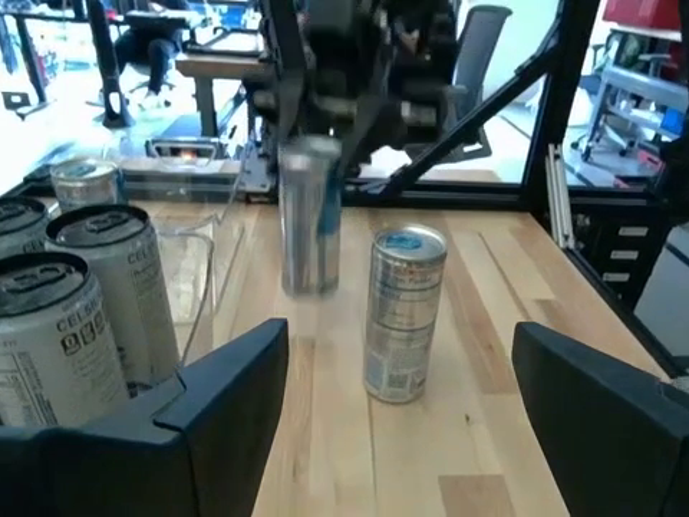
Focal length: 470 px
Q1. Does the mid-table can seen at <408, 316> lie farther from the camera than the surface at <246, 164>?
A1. No.

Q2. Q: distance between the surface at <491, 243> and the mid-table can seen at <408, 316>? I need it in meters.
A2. 0.329 meters.

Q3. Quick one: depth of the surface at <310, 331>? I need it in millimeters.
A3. 445 millimeters.

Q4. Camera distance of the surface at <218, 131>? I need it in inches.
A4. 78.8 inches.

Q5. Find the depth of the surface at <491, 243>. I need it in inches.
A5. 24.2 inches.

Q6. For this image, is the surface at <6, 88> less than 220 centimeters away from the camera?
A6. No.

